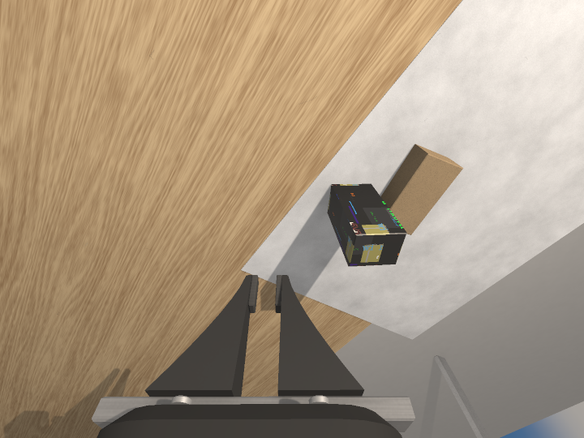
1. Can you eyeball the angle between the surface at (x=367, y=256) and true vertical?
90 degrees
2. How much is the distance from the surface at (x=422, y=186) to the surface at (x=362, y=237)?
4 inches
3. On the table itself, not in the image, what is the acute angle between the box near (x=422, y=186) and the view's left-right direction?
68 degrees
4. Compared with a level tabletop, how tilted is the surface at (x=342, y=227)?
90 degrees
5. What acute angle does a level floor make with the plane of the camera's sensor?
36 degrees
